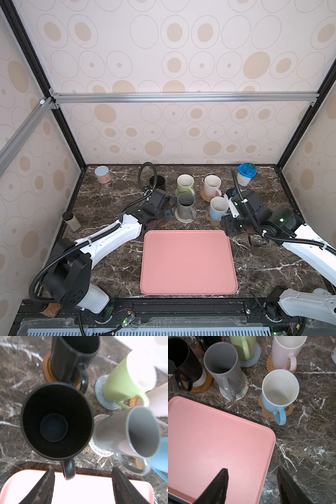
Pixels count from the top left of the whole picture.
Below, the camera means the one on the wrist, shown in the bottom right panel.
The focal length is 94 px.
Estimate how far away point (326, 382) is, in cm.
32.3
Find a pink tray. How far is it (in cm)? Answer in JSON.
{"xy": [205, 438], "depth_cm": 31.1}
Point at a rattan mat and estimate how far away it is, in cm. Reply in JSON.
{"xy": [270, 364], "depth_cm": 33.7}
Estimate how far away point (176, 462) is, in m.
0.303
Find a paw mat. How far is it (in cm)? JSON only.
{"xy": [265, 413], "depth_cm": 31.1}
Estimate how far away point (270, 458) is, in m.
0.280
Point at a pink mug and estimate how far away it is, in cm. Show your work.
Pixel: (284, 357)
Edges: (271, 349), (298, 353)
Apparent size = √((298 − 271)² + (353 − 349)²) = 27 px
Actual size ≈ 7.2 cm
Depth = focal length × actual size / apparent size = 94 × 7.2 / 27 = 25.1 cm
